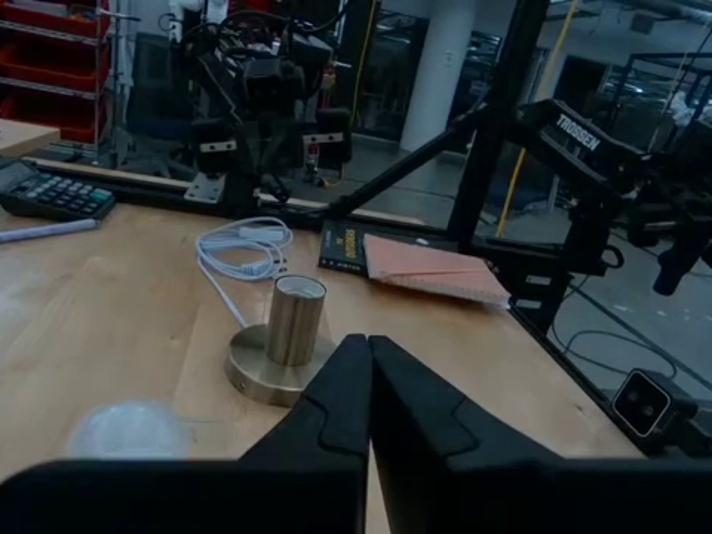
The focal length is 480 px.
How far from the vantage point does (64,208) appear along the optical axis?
0.552 m

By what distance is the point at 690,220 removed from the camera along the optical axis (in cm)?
63.2

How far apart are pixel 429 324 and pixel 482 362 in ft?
0.240

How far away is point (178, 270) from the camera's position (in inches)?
19.98

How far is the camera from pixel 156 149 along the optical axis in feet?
11.097

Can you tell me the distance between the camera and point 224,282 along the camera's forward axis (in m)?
0.504

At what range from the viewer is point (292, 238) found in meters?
0.672

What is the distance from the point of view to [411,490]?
0.073 meters

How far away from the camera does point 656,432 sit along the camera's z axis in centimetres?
38.3

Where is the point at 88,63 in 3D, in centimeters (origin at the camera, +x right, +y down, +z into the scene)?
(-163.8, -124.8, 281.4)

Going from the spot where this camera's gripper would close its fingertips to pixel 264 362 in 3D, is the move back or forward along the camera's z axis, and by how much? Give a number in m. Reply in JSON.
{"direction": "forward", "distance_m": 0.253}

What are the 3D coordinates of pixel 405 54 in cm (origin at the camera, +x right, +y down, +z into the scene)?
(47.4, -206.9, 472.1)

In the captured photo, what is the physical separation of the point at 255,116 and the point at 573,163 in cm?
44.5

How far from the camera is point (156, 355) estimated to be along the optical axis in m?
0.365

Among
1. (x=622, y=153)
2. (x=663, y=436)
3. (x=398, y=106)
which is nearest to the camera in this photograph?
(x=663, y=436)

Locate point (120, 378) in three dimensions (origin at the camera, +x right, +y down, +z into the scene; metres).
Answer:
(-0.168, 0.080, 0.330)

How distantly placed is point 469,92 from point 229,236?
4.722 m

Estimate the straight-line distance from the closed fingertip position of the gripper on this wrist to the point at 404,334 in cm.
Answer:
38.1

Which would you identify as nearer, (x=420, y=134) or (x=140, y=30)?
(x=140, y=30)

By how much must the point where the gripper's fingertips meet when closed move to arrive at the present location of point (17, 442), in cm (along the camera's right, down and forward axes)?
(-19.7, 8.1, 15.0)

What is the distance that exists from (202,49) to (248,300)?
18.25 inches

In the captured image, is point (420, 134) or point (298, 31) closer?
point (298, 31)

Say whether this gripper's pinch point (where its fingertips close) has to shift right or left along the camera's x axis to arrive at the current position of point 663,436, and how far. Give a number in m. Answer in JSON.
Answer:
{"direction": "right", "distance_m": 0.235}

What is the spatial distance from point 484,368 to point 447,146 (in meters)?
0.389

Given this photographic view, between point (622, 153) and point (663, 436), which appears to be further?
point (622, 153)

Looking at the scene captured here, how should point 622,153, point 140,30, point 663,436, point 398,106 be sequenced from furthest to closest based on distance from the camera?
point 398,106 → point 140,30 → point 622,153 → point 663,436

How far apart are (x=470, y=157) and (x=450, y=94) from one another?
4.460 metres
